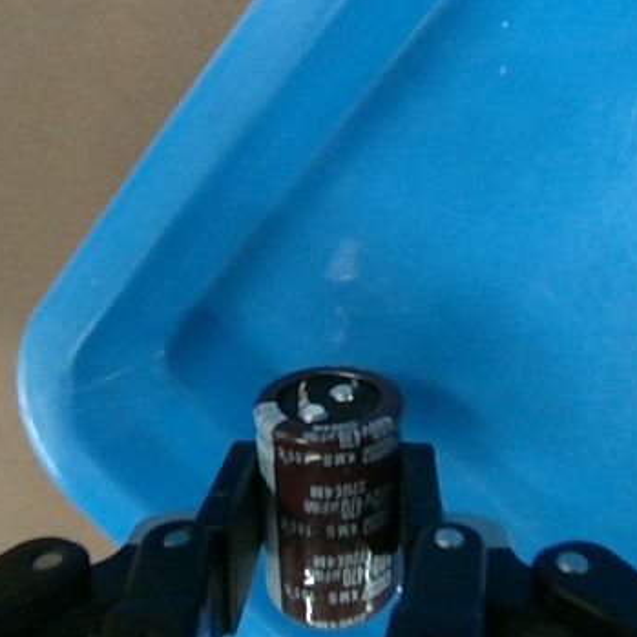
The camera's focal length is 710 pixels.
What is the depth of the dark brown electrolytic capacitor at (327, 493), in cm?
14.4
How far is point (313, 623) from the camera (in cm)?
14.5
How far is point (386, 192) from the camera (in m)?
0.16
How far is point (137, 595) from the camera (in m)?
0.10
